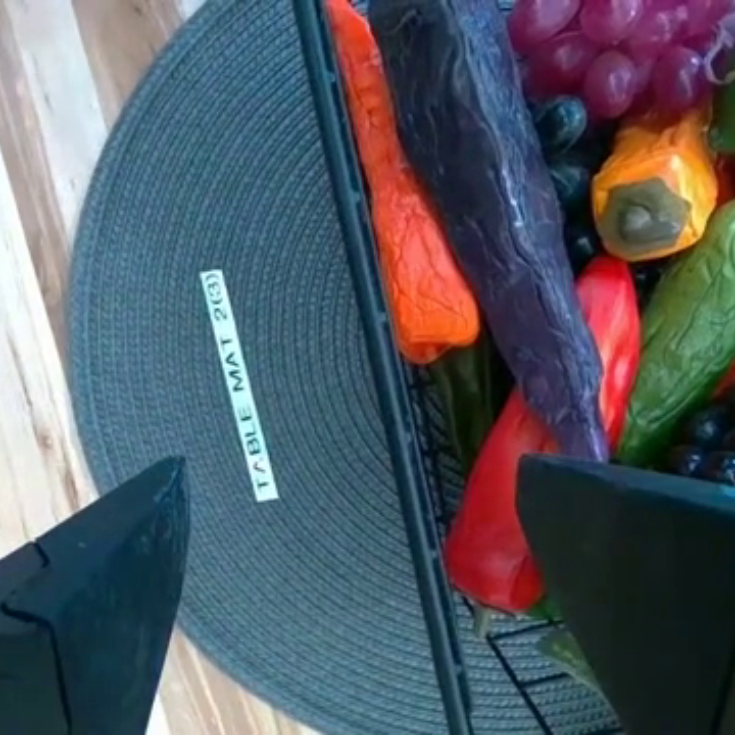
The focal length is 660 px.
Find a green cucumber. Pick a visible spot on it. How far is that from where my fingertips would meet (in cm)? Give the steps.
Where the fingertips would meet: at (356, 482), depth ≈ 10.9 cm
Green cucumber: at (721, 282), depth ≈ 21.1 cm
Forward = object depth - fingertip depth = 21.1 - 10.9 = 10.2 cm
Right of the fingertips ≈ 12.8 cm
Down from the fingertips ≈ -4.6 cm
Distance = √(forward² + right² + down²) = √(10.2² + 12.8² + (-4.6)²) = 17.0 cm
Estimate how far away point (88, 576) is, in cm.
6.5
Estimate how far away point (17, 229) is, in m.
0.271
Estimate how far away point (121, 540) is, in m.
0.074
